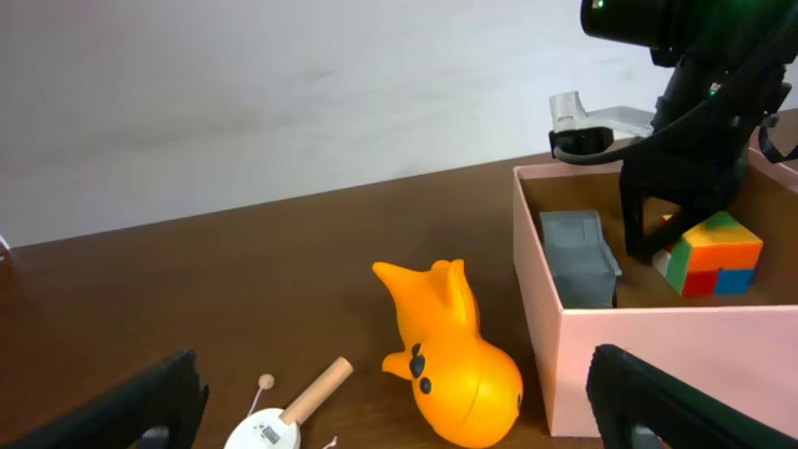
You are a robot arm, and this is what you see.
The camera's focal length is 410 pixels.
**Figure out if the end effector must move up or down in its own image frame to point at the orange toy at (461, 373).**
down

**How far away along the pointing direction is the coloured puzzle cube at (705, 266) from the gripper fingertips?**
18.7 centimeters

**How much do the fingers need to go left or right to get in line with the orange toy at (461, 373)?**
3.5 centimeters to the right

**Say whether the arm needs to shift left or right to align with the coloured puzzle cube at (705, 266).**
right

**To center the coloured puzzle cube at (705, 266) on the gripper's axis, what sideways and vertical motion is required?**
23.0 centimeters to the right, 8.8 centimeters down

